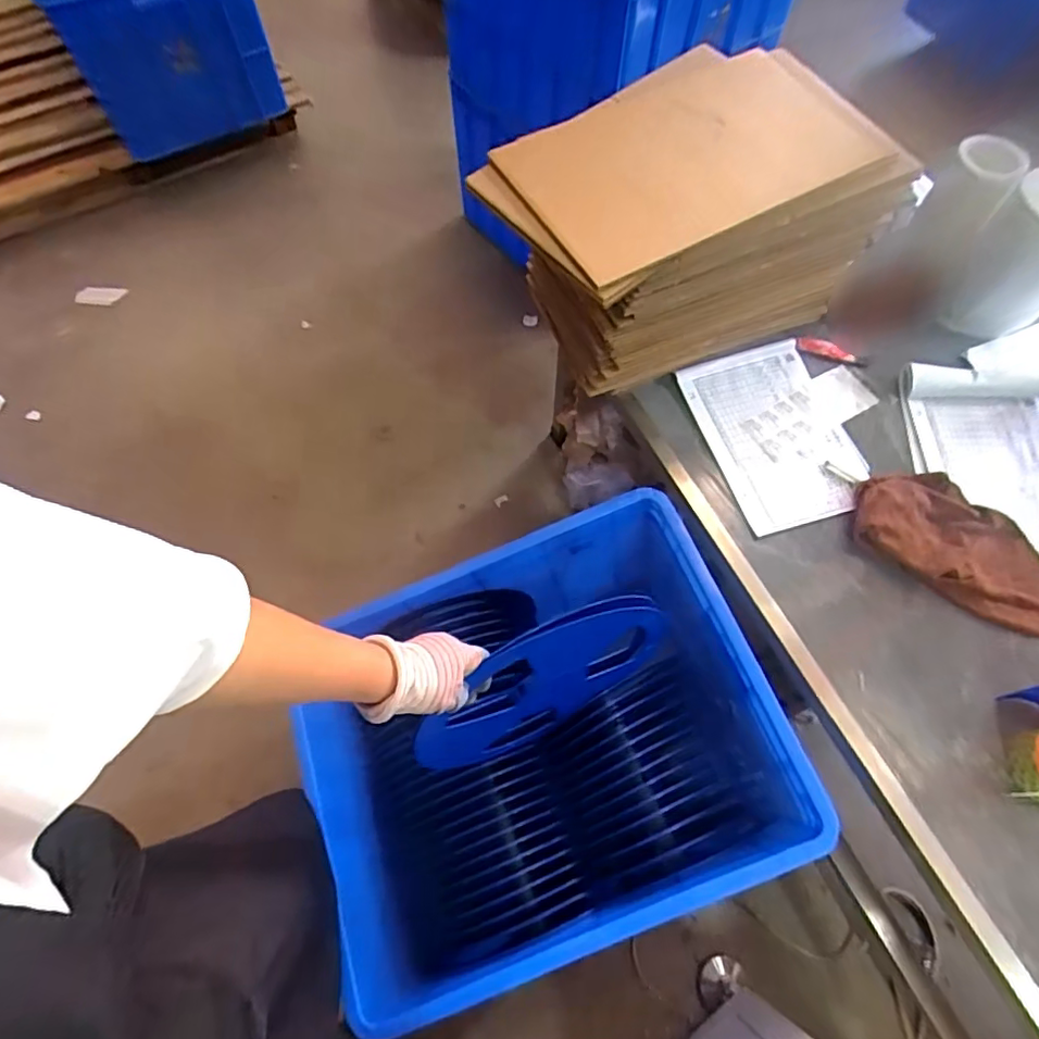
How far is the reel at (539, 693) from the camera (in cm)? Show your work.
Opposite edges: (416, 761), (656, 605)
True size: about 33.3 cm
Size in pixels = sqrt((656 - 416)^2 + (761 - 605)^2) = 286 px
Focal length: about 610 px
Distance from the camera = focal length * true size / size in pixels = 610 * 33.3 / 286 = 71.0 cm
